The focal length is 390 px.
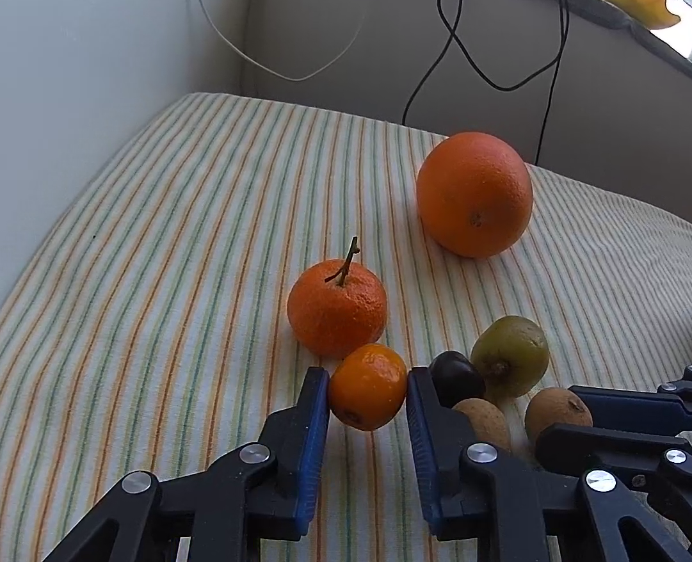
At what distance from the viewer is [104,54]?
166 mm

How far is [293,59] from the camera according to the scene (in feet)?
1.393

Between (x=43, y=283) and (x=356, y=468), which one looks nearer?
(x=356, y=468)

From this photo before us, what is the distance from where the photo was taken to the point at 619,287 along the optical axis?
0.716 feet

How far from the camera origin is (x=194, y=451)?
11.5cm

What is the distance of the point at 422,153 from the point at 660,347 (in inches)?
8.46

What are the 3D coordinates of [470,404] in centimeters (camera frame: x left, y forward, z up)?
(-4.2, 12.3, -4.2)

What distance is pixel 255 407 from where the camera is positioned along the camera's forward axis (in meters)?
0.130

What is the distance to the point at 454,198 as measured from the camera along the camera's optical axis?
177mm

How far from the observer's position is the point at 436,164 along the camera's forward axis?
186 mm

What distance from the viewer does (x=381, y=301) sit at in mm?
145

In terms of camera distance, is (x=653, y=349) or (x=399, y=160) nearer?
(x=653, y=349)

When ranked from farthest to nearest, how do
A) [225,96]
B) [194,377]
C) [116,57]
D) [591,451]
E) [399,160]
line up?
[225,96] > [399,160] > [116,57] > [194,377] > [591,451]

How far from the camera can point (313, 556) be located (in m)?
0.098

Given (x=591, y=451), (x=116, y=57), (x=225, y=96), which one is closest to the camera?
(x=591, y=451)

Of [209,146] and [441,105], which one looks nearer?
[209,146]

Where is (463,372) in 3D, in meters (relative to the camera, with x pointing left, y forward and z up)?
(-0.042, 0.135, -0.033)

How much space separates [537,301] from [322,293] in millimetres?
124

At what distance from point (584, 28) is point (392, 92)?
0.273 m

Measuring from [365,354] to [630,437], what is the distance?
9.2cm

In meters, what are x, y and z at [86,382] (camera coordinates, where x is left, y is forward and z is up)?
(0.097, 0.120, -0.038)

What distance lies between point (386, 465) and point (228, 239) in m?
0.123

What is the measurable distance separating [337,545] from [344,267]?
0.095 metres
